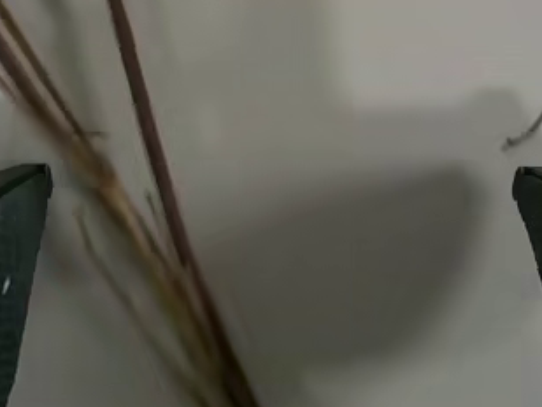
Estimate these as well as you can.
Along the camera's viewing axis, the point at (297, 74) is 11.7 centimetres out.
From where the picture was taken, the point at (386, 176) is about 11.6 centimetres away.
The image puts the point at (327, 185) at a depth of 11.5 centimetres.
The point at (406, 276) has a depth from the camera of 11.4 centimetres.
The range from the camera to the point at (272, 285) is 11.3 centimetres.
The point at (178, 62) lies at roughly 11.6 centimetres from the camera.
